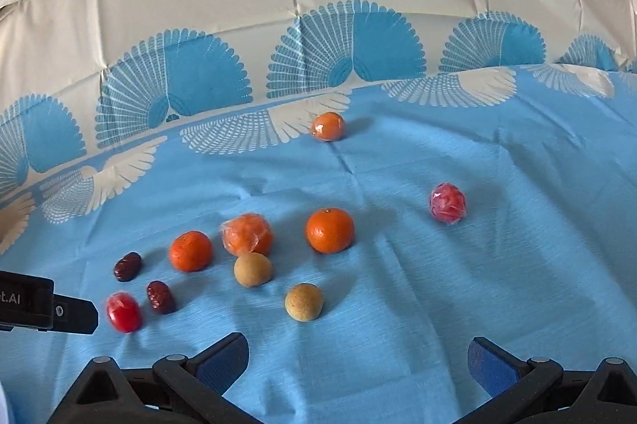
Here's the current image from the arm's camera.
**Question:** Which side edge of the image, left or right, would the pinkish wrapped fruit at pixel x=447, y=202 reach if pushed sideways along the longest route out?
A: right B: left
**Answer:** B

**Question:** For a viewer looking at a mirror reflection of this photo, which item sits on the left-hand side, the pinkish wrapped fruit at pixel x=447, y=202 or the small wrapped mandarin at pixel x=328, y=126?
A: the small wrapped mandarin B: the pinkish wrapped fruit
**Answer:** B

